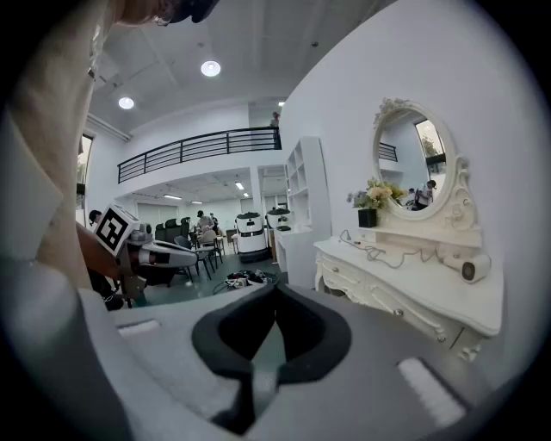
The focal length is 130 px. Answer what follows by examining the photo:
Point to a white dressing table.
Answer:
(405, 288)

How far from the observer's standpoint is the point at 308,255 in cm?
154.8

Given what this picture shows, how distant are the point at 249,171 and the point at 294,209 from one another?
238.6 centimetres

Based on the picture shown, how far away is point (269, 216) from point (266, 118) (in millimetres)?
3528

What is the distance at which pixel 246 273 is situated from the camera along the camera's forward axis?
6.391ft

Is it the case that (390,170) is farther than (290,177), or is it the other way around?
(290,177)

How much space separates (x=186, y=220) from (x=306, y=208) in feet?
9.66

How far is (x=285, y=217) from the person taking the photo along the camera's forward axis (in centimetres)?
251.2

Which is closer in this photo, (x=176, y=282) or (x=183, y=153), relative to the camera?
(x=176, y=282)

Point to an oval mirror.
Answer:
[415,169]

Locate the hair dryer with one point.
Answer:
(469,269)

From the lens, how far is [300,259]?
1.54m

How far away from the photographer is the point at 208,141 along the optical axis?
3471 mm

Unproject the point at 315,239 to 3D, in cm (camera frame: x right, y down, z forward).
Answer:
(48.7, 24.4, 154.2)

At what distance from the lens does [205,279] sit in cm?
211.6

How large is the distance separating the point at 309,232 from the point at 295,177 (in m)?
0.97

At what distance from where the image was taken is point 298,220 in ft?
7.24

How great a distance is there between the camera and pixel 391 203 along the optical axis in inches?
25.54

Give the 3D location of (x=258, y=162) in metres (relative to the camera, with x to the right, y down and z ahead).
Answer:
(-0.489, -1.662, 3.557)

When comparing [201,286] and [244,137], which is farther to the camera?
[244,137]
